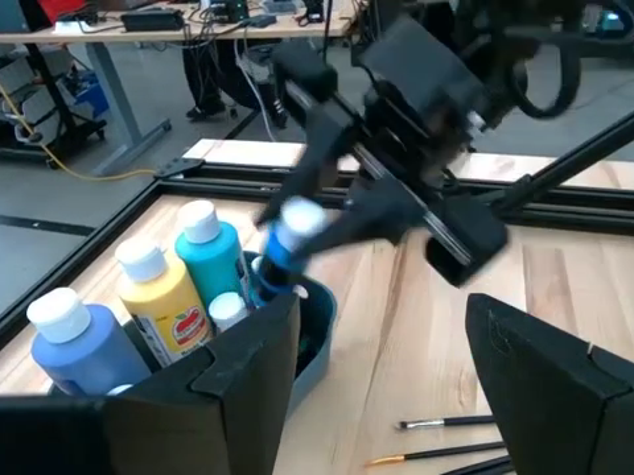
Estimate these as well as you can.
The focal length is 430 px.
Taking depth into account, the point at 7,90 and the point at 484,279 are 109.4 inches apart.
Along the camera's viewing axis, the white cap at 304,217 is 9.7 inches out.
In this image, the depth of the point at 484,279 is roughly 18.1 inches.
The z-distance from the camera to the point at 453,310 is 16.9 inches.
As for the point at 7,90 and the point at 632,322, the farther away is the point at 7,90.
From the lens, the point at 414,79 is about 8.1 inches away.
